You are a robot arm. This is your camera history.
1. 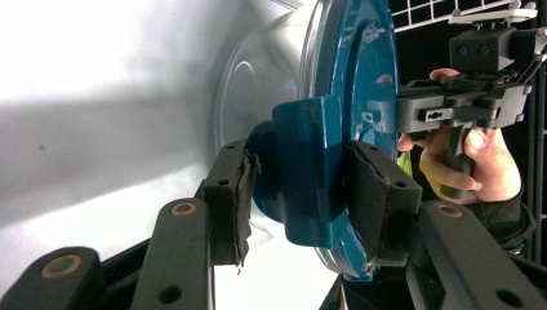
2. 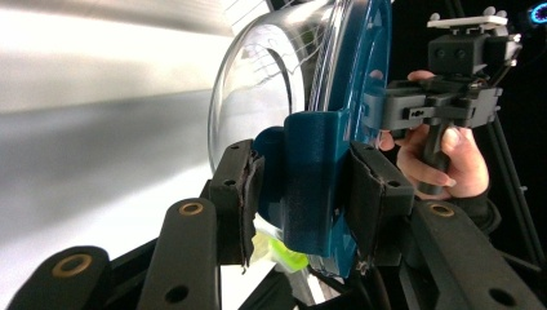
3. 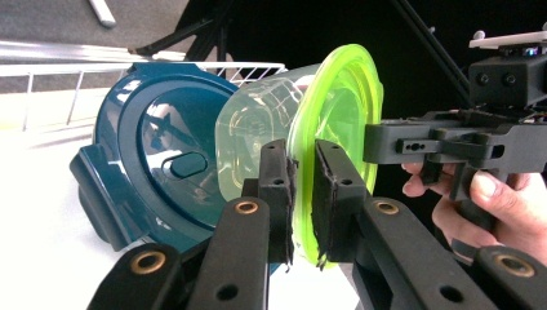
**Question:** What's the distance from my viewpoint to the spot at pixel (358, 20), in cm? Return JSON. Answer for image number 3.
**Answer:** {"result_cm": 107.4}

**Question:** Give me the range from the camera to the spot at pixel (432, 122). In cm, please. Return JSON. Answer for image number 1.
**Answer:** {"result_cm": 20.2}

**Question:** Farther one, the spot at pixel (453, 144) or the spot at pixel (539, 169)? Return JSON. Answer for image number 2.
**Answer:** {"result": "spot at pixel (539, 169)"}

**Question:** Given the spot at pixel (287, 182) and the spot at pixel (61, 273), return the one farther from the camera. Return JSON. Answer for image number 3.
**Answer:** {"result": "spot at pixel (61, 273)"}

